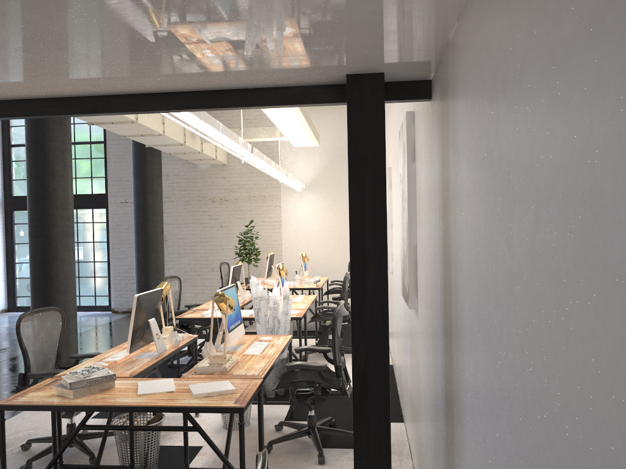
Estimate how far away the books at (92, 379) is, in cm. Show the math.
Edge pixels: (62, 383), (116, 374)
Actual span ≈ 31.7 cm
Span in pixels = √((116 − 62)² + (383 − 374)²) = 55 px
Focal length ≈ 540 px
Depth = focal length × actual span / span in pixels = 540 × 31.7 / 55 = 311.2 cm
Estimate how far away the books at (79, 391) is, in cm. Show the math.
Edge pixels: (52, 389), (114, 386)
Actual span ≈ 36.2 cm
Span in pixels = √((114 − 52)² + (389 − 386)²) = 62 px
Depth = focal length × actual span / span in pixels = 540 × 36.2 / 62 = 315.3 cm
